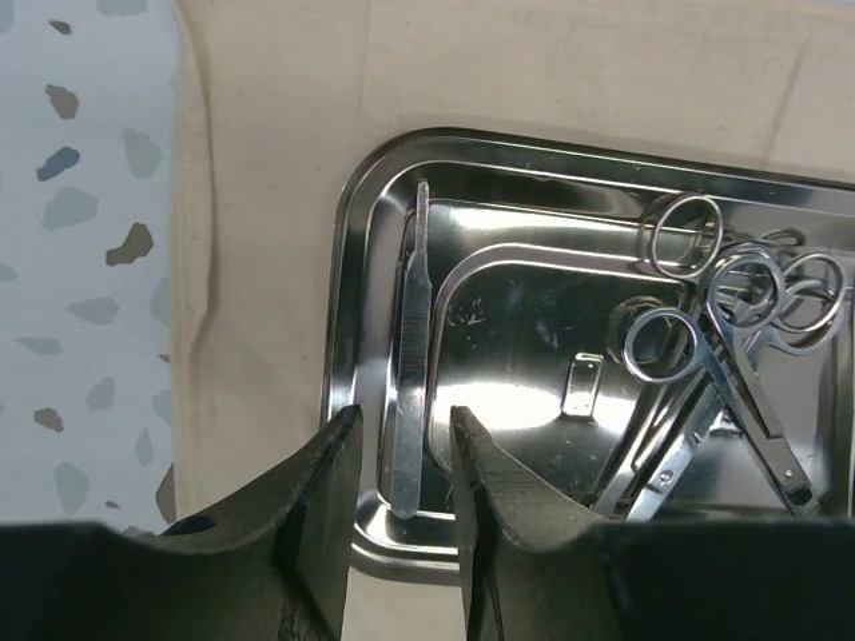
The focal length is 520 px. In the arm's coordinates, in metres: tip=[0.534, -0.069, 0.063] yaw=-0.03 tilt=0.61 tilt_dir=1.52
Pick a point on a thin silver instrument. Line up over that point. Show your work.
Thin silver instrument: at (405, 497)
Going straight down, the gripper lands at: (410, 367)
Offset right in the image: about -0.001 m
Offset up in the image: about -0.053 m
Image right, in the arm's axes = (cos(yaw), sin(yaw)) = (cos(-0.03), sin(-0.03)) = (1.000, -0.030)
Image up, in the arm's axes = (-sin(yaw), cos(yaw)) = (0.030, 1.000)
Move = offset right * image right + offset up * image up = -0.001 * (1.000, -0.030) + (-0.053) * (0.030, 1.000) = (-0.003, -0.053) m
Target = tip + move = (0.534, -0.069) + (-0.003, -0.053) = (0.531, -0.122) m
Distance to move = sqrt((-0.003)^2 + (-0.053)^2) = 0.053 m
Already lined up (within 0.02 m)? 0.053 >= 0.02, so no
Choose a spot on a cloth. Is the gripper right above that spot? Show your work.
Cloth: at (295, 86)
Going straight down, the gripper lands at: (410, 367)
Offset right in the image: about -0.036 m
Offset up in the image: about 0.093 m
Image right, in the arm's axes = (cos(yaw), sin(yaw)) = (cos(-0.03), sin(-0.03)) = (1.000, -0.030)
Image up, in the arm's axes = (-sin(yaw), cos(yaw)) = (0.030, 1.000)
Move = offset right * image right + offset up * image up = -0.036 * (1.000, -0.030) + 0.093 * (0.030, 1.000) = (-0.033, 0.094) m
Target = tip + move = (0.534, -0.069) + (-0.033, 0.094) = (0.501, 0.025) m
Distance to move = sqrt((-0.033)^2 + 0.094^2) = 0.100 m
Lined up (within 0.02 m)? 0.100 >= 0.02, so no
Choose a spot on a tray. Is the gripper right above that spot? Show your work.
Tray: at (532, 234)
Going straight down, the gripper lands at: (410, 367)
Offset right in the image: about 0.042 m
Offset up in the image: about 0.047 m
Image right, in the arm's axes = (cos(yaw), sin(yaw)) = (cos(-0.03), sin(-0.03)) = (1.000, -0.030)
Image up, in the arm's axes = (-sin(yaw), cos(yaw)) = (0.030, 1.000)
Move = offset right * image right + offset up * image up = 0.042 * (1.000, -0.030) + 0.047 * (0.030, 1.000) = (0.043, 0.046) m
Target = tip + move = (0.534, -0.069) + (0.043, 0.046) = (0.577, -0.023) m
Distance to move = sqrt(0.043^2 + 0.046^2) = 0.063 m
Lined up (within 0.02 m)? 0.063 >= 0.02, so no
